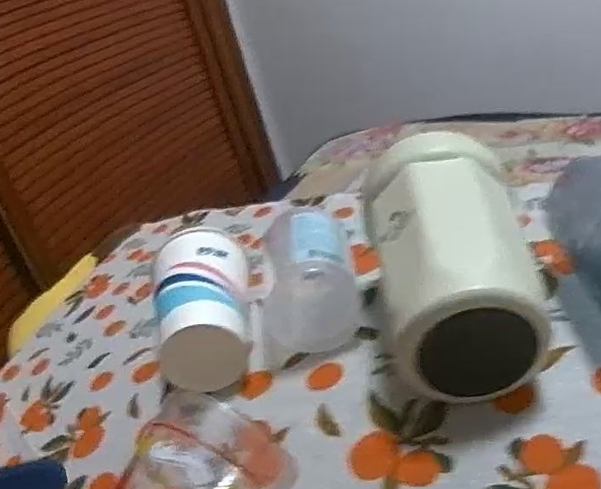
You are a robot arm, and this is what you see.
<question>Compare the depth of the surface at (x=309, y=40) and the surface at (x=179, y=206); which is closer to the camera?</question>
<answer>Pretty sure it's the surface at (x=179, y=206).</answer>
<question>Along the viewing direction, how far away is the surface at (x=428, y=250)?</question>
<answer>That's 0.21 meters.</answer>
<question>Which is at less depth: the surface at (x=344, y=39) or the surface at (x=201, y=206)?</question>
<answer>I'd say the surface at (x=201, y=206).</answer>
